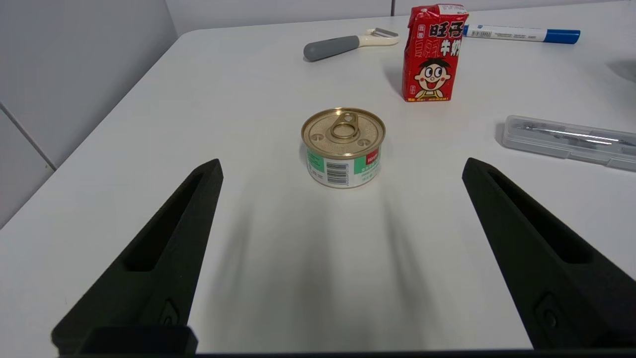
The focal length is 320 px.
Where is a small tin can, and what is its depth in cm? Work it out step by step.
Pixel: (343, 147)
Opposite edges: (343, 108), (343, 188)
Size in pixels = 188 − 108 = 80 px
Physical size ≈ 6.6 cm
Distance = focal length × physical size ÷ size in pixels = 320 × 6.6 ÷ 80 = 26.4 cm
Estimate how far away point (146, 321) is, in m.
0.071
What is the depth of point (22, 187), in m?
0.277
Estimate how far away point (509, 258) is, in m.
0.098
